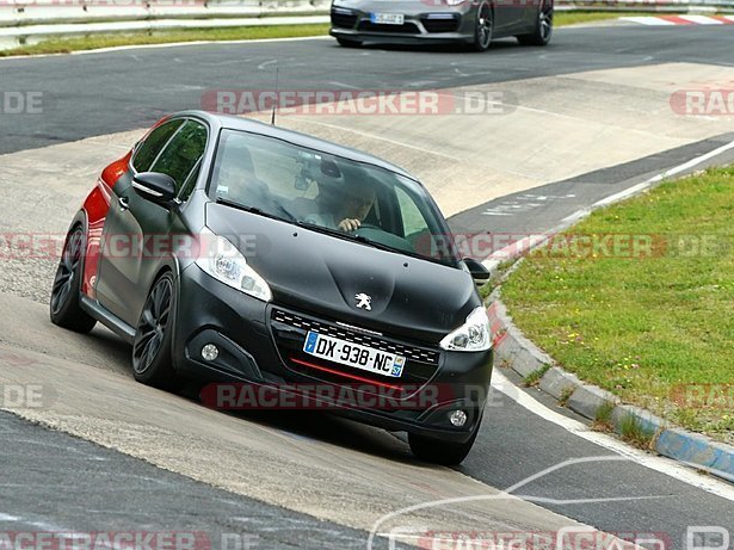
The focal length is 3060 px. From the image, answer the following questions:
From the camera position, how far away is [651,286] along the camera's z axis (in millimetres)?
25901

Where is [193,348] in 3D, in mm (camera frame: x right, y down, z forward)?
(-894, 382, 15809)

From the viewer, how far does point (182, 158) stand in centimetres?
1870

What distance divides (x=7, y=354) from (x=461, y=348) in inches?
95.0

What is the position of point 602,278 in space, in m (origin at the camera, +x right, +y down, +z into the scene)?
(2.04, 0.03, 26.60)

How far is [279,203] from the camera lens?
17.4 meters

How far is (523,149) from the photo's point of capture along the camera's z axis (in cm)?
3854

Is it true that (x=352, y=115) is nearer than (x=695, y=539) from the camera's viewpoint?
No

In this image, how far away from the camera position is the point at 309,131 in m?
37.0

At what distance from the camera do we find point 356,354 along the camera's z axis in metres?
15.8

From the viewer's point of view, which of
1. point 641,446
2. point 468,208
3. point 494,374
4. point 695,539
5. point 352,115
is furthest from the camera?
point 352,115

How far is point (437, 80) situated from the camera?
46225mm

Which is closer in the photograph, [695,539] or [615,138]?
[695,539]

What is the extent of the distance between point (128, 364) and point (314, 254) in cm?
260

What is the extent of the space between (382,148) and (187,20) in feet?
69.3

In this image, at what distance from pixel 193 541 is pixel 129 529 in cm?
23

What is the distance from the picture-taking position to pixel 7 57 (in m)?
46.3

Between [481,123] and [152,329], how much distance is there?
78.3 ft

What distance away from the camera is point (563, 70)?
165ft

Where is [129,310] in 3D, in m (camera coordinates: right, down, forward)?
(-1.38, 0.21, 17.82)

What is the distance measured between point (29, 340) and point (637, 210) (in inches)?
549

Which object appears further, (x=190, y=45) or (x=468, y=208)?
(x=190, y=45)

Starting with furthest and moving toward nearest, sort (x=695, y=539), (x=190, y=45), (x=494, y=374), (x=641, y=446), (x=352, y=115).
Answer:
1. (x=190, y=45)
2. (x=352, y=115)
3. (x=494, y=374)
4. (x=641, y=446)
5. (x=695, y=539)
